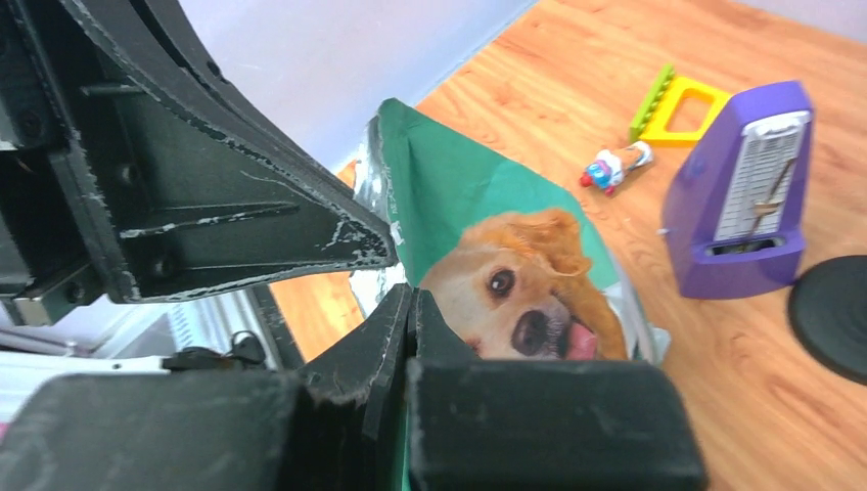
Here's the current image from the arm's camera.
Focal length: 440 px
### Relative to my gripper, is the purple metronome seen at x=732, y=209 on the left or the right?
right

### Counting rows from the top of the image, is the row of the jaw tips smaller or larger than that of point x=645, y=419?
smaller

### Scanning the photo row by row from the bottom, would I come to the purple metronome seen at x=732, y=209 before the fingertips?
no

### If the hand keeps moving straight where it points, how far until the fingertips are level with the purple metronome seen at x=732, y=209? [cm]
15.0

